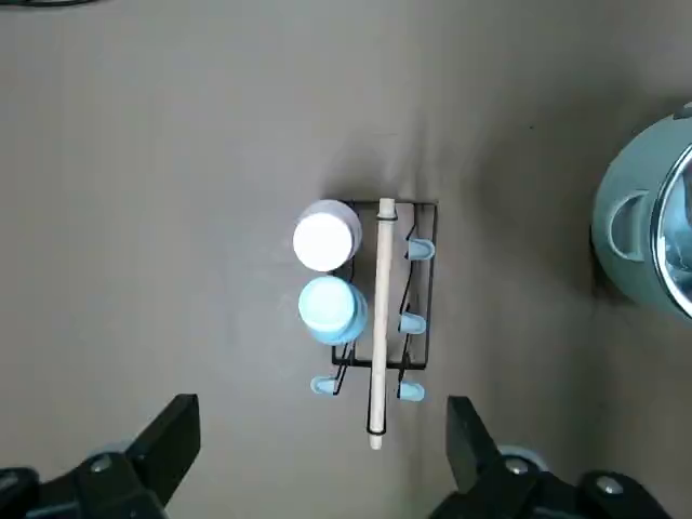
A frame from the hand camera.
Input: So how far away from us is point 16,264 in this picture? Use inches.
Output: I'd say 23.8 in.
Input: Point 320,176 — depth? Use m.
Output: It's 0.554 m away.
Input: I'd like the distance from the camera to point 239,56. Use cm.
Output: The depth is 53.3 cm.
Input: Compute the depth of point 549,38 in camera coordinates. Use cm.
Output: 50.4 cm or so.
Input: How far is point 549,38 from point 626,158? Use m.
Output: It's about 0.172 m.
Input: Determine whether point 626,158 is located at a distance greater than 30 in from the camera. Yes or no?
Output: No.
